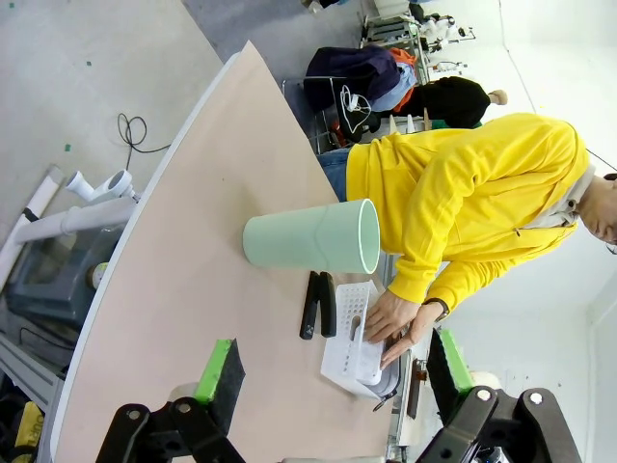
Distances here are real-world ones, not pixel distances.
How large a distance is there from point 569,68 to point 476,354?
13.145ft

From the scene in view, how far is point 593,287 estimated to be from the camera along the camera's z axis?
2.659 meters

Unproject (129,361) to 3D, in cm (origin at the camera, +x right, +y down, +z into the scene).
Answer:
(-17.0, 10.3, 27.6)

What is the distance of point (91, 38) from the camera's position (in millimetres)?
949

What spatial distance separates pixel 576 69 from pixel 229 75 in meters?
5.168

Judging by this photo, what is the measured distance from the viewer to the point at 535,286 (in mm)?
2943

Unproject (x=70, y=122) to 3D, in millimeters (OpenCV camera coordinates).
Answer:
(-841, -433, 937)

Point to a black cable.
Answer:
(130, 130)

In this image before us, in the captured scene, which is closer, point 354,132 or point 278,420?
point 278,420

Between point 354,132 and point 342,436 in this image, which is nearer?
point 342,436

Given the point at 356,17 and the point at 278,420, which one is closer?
the point at 278,420

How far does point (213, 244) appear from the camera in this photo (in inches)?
15.56

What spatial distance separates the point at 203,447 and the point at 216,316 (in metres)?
0.327

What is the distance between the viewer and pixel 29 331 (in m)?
0.784

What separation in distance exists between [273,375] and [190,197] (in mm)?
289

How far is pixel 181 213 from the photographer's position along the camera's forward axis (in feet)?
1.147

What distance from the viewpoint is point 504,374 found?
322.2 cm

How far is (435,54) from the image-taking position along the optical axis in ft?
15.315
